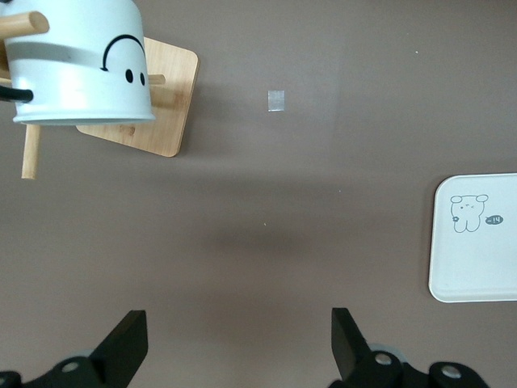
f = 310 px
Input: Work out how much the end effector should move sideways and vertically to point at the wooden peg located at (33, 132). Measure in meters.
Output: left 0.175 m and up 0.107 m
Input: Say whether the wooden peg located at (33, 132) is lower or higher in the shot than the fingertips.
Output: higher
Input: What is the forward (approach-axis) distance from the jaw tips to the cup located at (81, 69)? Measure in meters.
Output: 0.041 m
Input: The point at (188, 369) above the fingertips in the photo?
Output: no
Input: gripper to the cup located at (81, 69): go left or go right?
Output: left
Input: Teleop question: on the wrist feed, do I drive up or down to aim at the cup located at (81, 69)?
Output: up
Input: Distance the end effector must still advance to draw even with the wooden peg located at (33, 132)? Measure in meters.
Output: 0.097 m
